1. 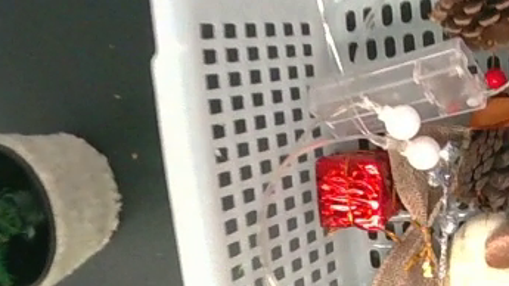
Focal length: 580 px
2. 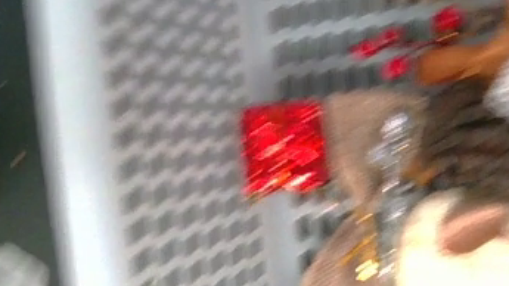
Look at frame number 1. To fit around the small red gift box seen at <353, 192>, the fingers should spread 36 mm.
